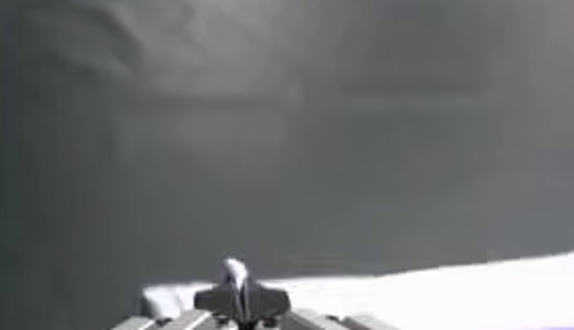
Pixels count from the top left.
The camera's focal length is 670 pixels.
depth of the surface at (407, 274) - 0.334 m.
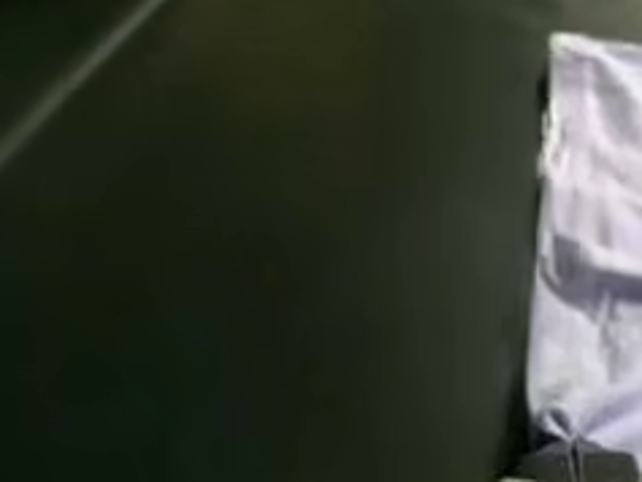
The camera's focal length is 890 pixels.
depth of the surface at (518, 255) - 0.329 m.
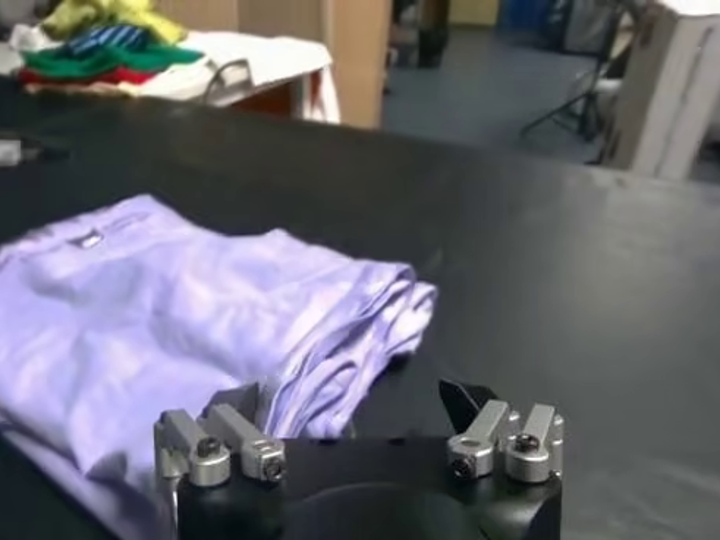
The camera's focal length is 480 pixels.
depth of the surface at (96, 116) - 0.668 m.
